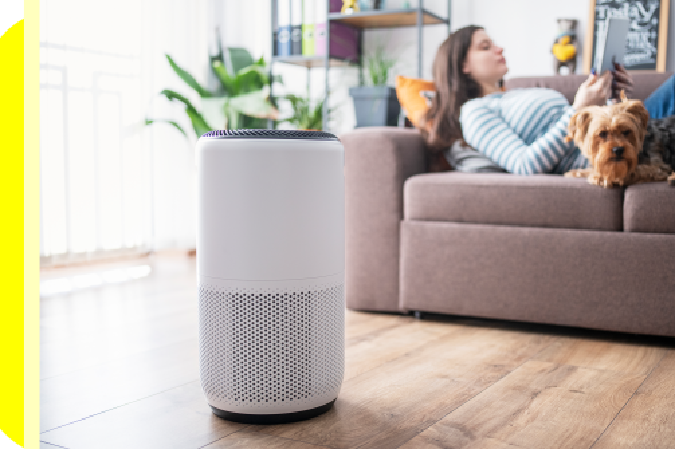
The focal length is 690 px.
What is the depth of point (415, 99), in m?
2.70
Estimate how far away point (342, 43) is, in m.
3.85
